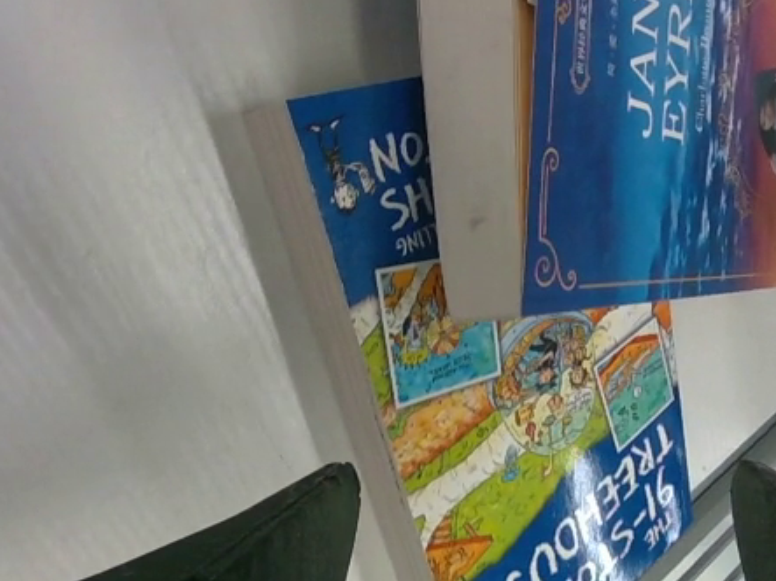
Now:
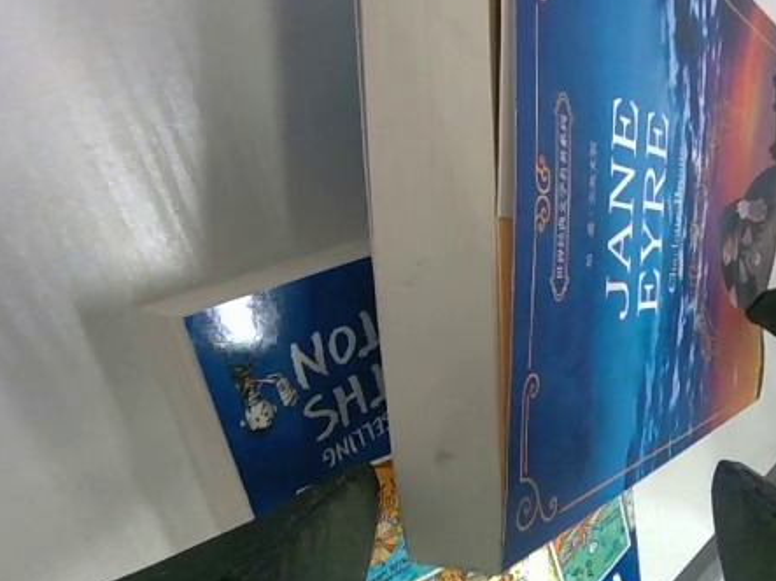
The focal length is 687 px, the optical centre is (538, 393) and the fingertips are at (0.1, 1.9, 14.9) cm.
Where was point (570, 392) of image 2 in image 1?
[590, 183]
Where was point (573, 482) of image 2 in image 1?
[593, 266]
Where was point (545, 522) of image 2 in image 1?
[564, 290]
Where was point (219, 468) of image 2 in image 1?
[313, 245]
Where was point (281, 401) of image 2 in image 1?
[362, 188]
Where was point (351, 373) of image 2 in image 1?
[419, 175]
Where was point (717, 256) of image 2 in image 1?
[753, 116]
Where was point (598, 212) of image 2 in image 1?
[620, 28]
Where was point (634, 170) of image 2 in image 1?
[659, 1]
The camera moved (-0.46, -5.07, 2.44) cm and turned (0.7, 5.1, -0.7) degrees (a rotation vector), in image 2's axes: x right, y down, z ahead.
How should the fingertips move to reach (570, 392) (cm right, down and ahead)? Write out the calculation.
Match in image 1: (590, 183)
Lens distortion: small
Corrected for the turn = (590, 183) rotated by (-0.7, -5.1, 0.7) degrees = (531, 193)
Shift in y = 193 − 392 = -199 px
Pixels from centre = 193 − 393 = -200 px
Depth = (focal length × move down − pixels from centre × move ahead) ÷ shift = (687 × (-5.07) − (-200) × 2.44) ÷ (-199) = (-3483.09 − (-488)) ÷ (-199) = -2995.09 ÷ (-199) = 15.1 cm
Right of the camera = (x − centre x) × depth ÷ focal length = (570 − 538) × 15.1 ÷ 687 = 0.7 cm
Down from the camera = (y − centre y) × depth ÷ focal length = (392 − 393) × 15.1 ÷ 687 = 0.0 cm
Offset = (right, down, depth) − fingertips = (0.7, 0.0, 15.1) − (0.1, 1.9, 14.9) = (0.6, -1.9, 0.2) cm
Between the fingers? no
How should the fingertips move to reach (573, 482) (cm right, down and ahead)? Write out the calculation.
Match in image 1: (593, 266)
Lens distortion: small
Corrected for the turn = (593, 266) rotated by (-0.7, -5.1, 0.7) degrees = (533, 275)
Shift in y = 275 − 482 = -207 px
Pixels from centre = 275 − 393 = -118 px
Depth = (focal length × move down − pixels from centre × move ahead) ÷ shift = (687 × (-5.07) − (-118) × 2.44) ÷ (-207) = (-3483.09 − (-287.92)) ÷ (-207) = -3195.17 ÷ (-207) = 15.4 cm
Right of the camera = (x − centre x) × depth ÷ focal length = (573 − 538) × 15.4 ÷ 687 = 0.8 cm
Down from the camera = (y − centre y) × depth ÷ focal length = (482 − 393) × 15.4 ÷ 687 = 2.0 cm
Offset = (right, down, depth) − fingertips = (0.8, 2.0, 15.4) − (0.1, 1.9, 14.9) = (0.7, 0.1, 0.5) cm
Between the fingers? yes
